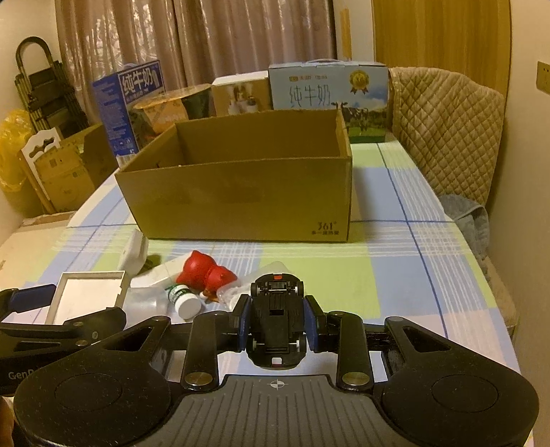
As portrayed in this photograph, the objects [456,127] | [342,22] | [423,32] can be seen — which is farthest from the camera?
[342,22]

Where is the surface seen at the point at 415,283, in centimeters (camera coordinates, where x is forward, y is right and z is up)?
(29.0, 17.2, -7.2)

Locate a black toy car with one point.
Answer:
[277, 322]

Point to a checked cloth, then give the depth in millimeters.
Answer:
[384, 262], 325 millimeters

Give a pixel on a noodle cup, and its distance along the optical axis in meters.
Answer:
[163, 107], 0.533 meters

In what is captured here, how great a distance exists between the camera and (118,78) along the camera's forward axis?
1.628ft

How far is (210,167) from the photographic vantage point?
311 mm

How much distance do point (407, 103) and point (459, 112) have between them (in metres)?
0.176

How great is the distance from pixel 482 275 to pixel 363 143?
43.4 centimetres

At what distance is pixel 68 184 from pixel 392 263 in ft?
4.702

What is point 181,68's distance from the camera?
133.0cm

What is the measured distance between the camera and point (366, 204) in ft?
1.397

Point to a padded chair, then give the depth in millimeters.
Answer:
(452, 133), 630 millimeters

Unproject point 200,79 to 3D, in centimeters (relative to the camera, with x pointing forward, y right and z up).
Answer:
(135.7, -43.3, 83.9)

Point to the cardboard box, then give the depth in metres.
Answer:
(241, 190), 0.327 metres

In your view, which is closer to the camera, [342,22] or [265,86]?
[265,86]

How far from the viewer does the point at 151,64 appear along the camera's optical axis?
61.8 cm

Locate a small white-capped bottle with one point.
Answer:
[185, 299]

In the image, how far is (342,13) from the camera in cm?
79.4

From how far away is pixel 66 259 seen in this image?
401 millimetres

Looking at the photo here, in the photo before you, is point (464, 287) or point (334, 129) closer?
point (464, 287)

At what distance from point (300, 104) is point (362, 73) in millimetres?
159

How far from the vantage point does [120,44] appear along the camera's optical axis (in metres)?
1.217
